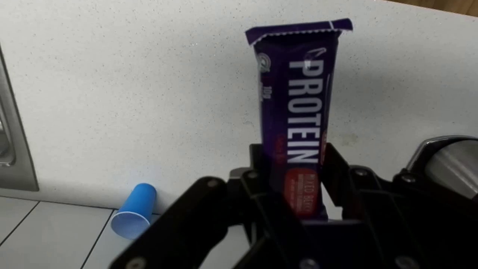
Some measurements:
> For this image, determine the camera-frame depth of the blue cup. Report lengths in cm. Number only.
65.4
